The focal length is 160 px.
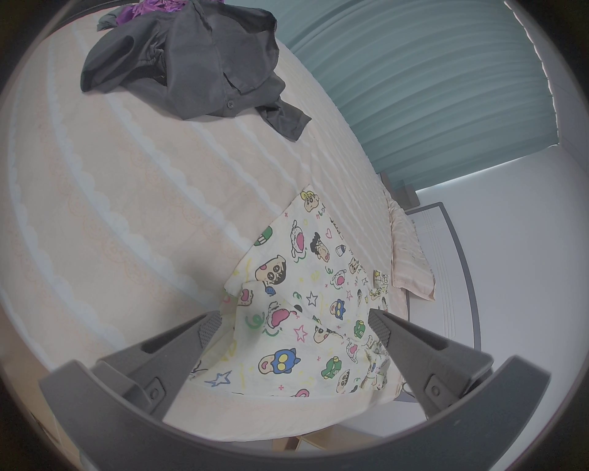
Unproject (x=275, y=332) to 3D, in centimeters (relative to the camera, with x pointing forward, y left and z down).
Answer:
(17.4, 2.3, 11.8)

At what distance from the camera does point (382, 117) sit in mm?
1034

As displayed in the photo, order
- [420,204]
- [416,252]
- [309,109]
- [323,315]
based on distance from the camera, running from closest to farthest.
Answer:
[323,315], [309,109], [416,252], [420,204]

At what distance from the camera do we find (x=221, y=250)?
165mm

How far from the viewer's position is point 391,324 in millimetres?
66

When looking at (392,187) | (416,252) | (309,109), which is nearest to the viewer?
(309,109)

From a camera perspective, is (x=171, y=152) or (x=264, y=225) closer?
(x=171, y=152)

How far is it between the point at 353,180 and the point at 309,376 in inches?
23.87

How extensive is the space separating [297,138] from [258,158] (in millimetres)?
145

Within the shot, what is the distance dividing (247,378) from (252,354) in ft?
0.10

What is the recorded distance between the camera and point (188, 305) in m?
0.12

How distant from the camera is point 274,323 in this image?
0.18 meters

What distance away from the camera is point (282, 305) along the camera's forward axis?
0.623ft

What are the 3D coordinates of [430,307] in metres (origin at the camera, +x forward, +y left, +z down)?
(0.733, -0.838, 0.441)

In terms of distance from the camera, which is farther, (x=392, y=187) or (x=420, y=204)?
(x=392, y=187)

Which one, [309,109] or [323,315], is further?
[309,109]

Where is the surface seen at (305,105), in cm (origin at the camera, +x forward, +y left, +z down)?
(45.6, -4.0, -45.4)

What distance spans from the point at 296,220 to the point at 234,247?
122 mm

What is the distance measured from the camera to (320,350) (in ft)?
0.72

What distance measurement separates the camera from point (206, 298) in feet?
0.46

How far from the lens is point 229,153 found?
201mm

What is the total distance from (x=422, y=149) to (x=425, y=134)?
14.7 centimetres

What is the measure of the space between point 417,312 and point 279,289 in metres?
1.05
